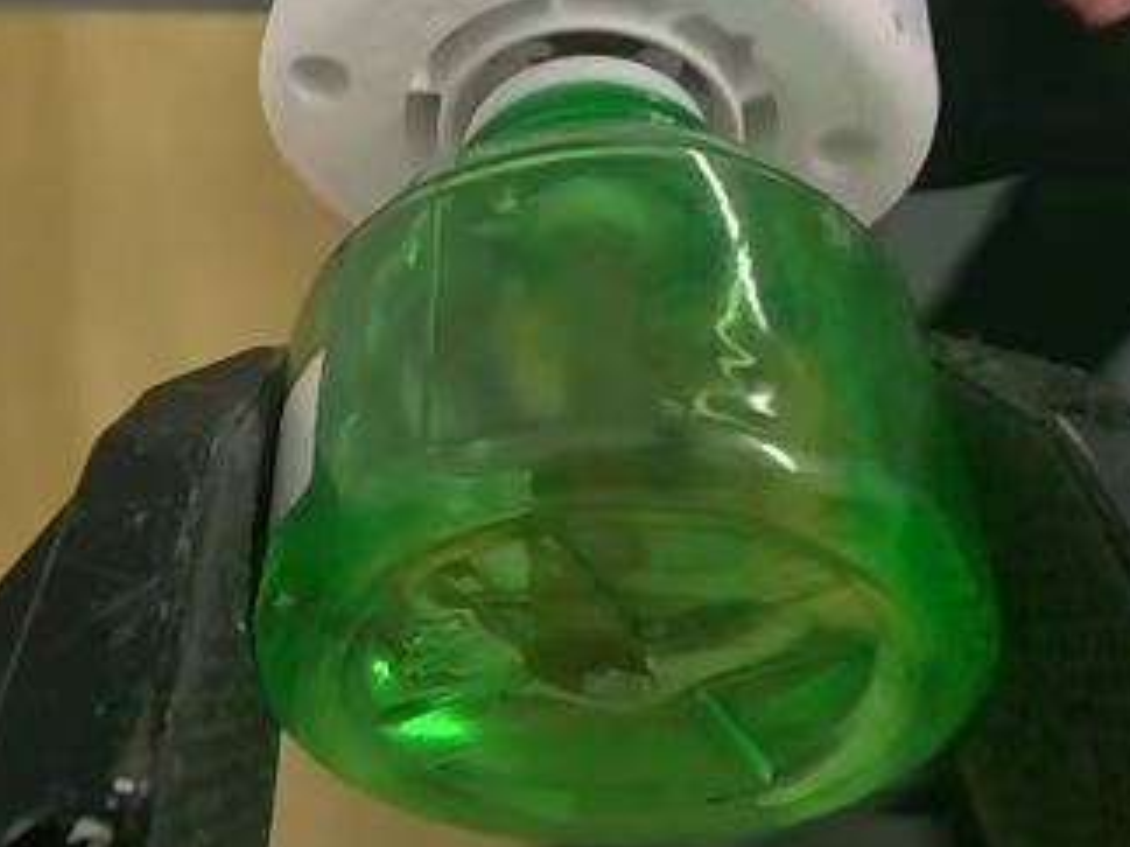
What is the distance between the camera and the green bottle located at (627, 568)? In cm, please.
The depth is 7.1 centimeters.

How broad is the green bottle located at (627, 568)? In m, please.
Roughly 0.037 meters.

